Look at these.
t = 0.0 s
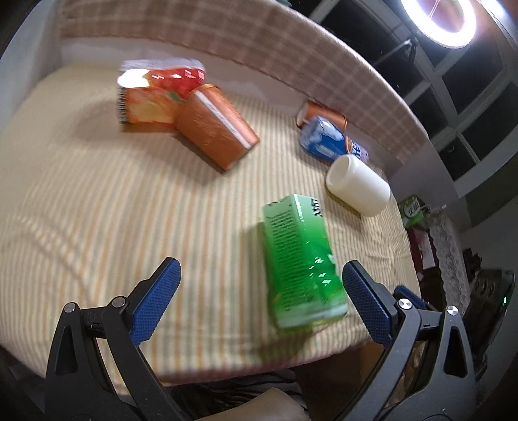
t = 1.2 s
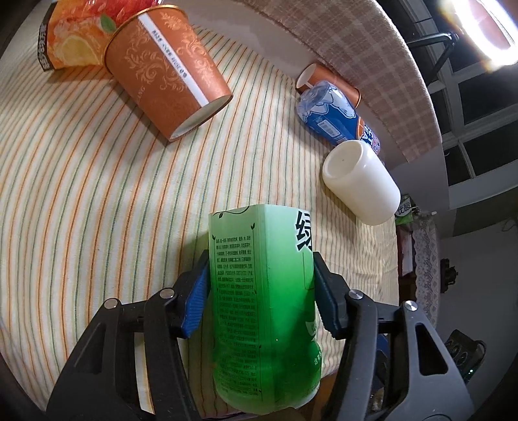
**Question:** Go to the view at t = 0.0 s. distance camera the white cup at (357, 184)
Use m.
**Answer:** 0.269 metres

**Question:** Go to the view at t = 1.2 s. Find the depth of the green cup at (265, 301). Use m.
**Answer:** 0.081 metres

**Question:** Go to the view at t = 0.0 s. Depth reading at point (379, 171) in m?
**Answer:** 0.466 metres

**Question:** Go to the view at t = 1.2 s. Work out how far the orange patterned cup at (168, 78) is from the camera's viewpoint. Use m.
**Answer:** 0.084 metres

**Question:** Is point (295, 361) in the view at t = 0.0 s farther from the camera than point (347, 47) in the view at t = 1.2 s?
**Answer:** No

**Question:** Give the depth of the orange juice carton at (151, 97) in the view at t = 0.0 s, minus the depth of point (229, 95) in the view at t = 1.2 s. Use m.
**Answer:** 0.053 metres

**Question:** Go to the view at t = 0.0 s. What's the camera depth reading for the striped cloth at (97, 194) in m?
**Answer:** 0.142 metres

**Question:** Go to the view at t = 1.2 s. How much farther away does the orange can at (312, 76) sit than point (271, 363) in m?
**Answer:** 0.156 metres

